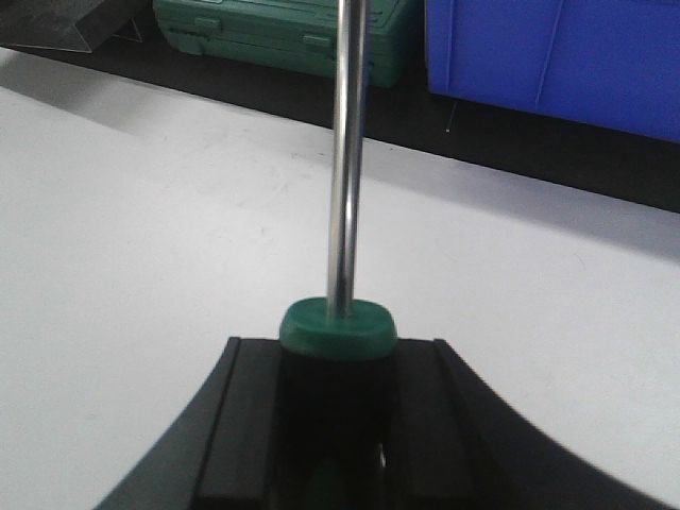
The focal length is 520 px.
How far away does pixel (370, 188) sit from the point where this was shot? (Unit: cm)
~59.6 centimeters.
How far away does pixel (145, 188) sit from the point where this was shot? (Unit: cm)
~64.0 centimeters.
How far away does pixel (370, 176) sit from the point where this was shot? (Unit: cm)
~60.7 centimeters.
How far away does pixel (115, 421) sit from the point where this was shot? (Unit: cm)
~47.2 centimeters.
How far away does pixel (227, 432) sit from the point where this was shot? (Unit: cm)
~7.8 centimeters.
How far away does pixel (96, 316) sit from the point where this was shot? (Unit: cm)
~53.9 centimeters.
